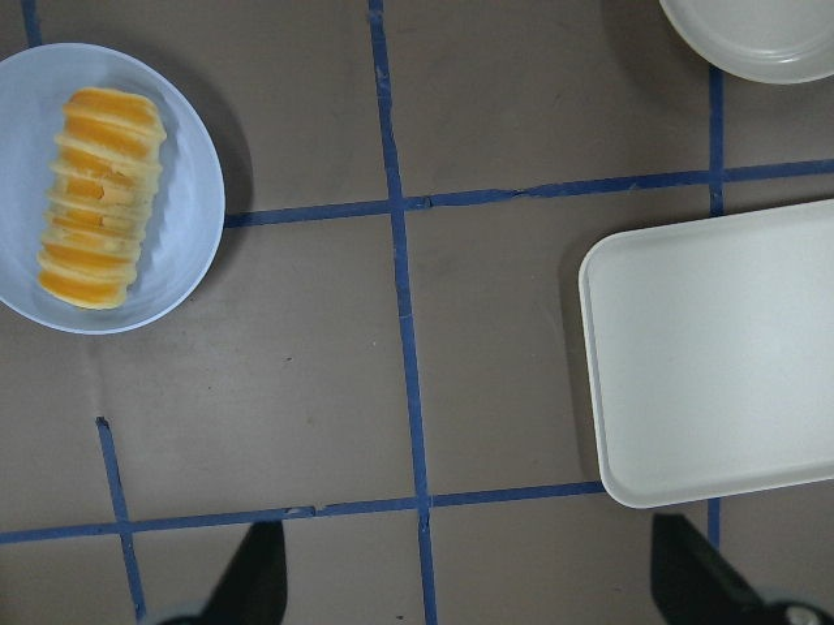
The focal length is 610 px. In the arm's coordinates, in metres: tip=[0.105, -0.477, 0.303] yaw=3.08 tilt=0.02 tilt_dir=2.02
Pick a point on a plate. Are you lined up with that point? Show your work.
Plate: at (39, 78)
Where the gripper would land: (434, 341)
Offset right in the image ~ -0.270 m
Offset up in the image ~ 0.194 m
Image right, in the arm's axes = (cos(yaw), sin(yaw)) = (cos(3.08), sin(3.08)) = (-0.998, 0.062)
Image up, in the arm's axes = (-sin(yaw), cos(yaw)) = (-0.062, -0.998)
Move = offset right * image right + offset up * image up = -0.270 * (-0.998, 0.062) + 0.194 * (-0.062, -0.998) = (0.257, -0.210) m
Target = tip + move = (0.105, -0.477) + (0.257, -0.210) = (0.362, -0.687) m
Length of the move = sqrt(0.257**2 + (-0.210)**2) = 0.332 m
Lined up (within 0.02 m)? 0.332 >= 0.02, so no
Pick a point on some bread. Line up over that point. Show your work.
Bread: at (106, 168)
Where the gripper would land: (434, 341)
Offset right in the image ~ -0.213 m
Offset up in the image ~ 0.128 m
Image right, in the arm's axes = (cos(yaw), sin(yaw)) = (cos(3.08), sin(3.08)) = (-0.998, 0.062)
Image up, in the arm's axes = (-sin(yaw), cos(yaw)) = (-0.062, -0.998)
Move = offset right * image right + offset up * image up = -0.213 * (-0.998, 0.062) + 0.128 * (-0.062, -0.998) = (0.205, -0.141) m
Target = tip + move = (0.105, -0.477) + (0.205, -0.141) = (0.310, -0.618) m
Length of the move = sqrt(0.205**2 + (-0.141)**2) = 0.249 m
Lined up before the move (within 0.02 m)? 0.249 >= 0.02, so no
